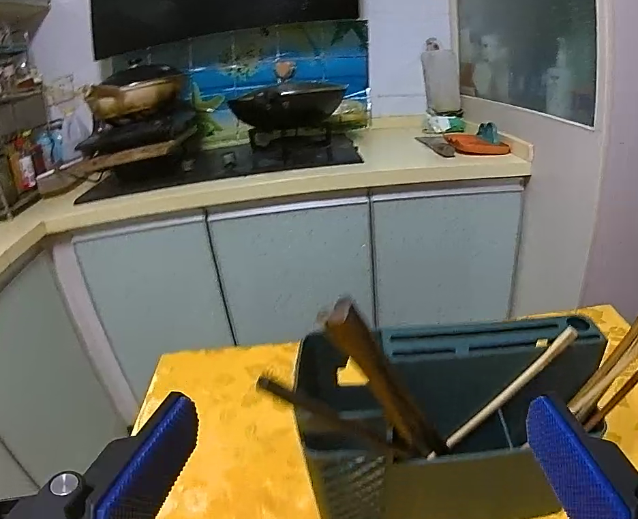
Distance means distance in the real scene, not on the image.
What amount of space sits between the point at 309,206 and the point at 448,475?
2.406ft

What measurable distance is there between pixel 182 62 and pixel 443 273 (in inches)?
42.16

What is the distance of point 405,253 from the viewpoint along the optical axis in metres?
0.981

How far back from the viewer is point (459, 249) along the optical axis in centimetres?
98.4

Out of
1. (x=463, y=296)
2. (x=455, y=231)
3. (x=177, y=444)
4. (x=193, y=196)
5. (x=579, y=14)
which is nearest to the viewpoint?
(x=177, y=444)

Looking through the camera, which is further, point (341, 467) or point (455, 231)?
point (455, 231)

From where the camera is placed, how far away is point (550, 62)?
2.433 feet

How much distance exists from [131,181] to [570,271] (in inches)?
42.99

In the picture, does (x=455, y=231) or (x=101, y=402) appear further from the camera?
(x=101, y=402)

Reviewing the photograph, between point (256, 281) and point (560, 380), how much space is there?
31.60 inches

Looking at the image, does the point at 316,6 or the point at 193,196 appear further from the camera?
the point at 316,6

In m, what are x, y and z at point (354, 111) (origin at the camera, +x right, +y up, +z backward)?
(0.111, 0.501, -1.358)

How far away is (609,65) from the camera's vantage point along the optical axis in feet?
1.778

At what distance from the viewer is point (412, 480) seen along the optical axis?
242 mm

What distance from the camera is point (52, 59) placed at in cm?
117.6

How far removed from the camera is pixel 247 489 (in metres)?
0.344

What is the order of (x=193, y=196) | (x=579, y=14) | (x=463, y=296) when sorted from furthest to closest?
(x=463, y=296), (x=193, y=196), (x=579, y=14)

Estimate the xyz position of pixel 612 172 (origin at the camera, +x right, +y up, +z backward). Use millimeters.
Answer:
(535, 170, -627)

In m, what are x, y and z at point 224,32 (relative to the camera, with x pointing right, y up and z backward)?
(-0.297, 0.684, -1.118)

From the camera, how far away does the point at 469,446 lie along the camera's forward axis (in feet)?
0.910

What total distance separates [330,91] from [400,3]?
532 millimetres

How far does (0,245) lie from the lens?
0.757 m

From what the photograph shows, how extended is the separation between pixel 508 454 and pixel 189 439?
0.690 ft
